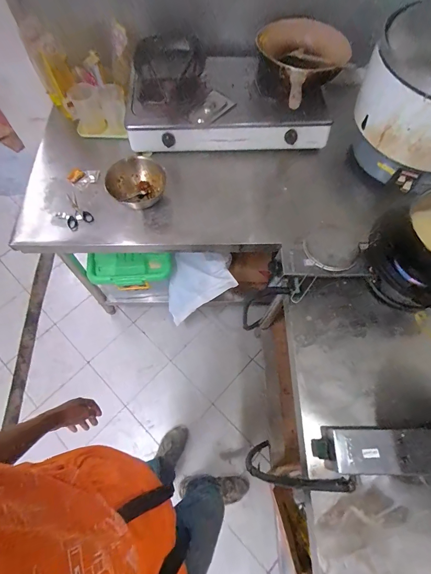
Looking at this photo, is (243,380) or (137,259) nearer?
(137,259)

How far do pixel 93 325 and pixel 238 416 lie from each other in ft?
2.944

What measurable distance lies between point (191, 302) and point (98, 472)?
2.837 ft

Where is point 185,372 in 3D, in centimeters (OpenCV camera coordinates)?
(-15.3, 44.4, 153.4)

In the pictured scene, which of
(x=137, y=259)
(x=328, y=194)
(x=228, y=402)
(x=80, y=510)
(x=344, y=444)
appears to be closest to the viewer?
(x=80, y=510)

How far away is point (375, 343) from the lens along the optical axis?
0.803 meters

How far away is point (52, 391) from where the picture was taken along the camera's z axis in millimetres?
1453

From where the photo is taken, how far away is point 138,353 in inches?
61.96

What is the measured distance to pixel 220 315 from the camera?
1.536m

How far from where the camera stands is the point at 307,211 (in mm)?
1080

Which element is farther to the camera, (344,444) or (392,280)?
(392,280)

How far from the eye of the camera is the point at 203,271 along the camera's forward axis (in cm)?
129.1

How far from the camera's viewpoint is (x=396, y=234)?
2.575 feet

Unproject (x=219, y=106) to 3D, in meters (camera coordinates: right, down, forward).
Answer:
(0.013, -0.610, 1.005)

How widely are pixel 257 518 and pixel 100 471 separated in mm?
1125

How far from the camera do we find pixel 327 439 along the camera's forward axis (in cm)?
66.7

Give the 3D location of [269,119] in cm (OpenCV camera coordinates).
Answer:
(18.5, -57.8, 102.7)

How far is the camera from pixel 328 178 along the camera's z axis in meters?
1.048

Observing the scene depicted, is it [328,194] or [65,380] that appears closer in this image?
[328,194]

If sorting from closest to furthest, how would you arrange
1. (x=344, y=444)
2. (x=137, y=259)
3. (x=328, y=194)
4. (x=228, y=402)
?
(x=344, y=444), (x=328, y=194), (x=137, y=259), (x=228, y=402)

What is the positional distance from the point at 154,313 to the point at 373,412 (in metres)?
1.166

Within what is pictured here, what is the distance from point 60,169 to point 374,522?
1.332 meters

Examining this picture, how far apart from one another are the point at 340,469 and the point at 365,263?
51.7cm
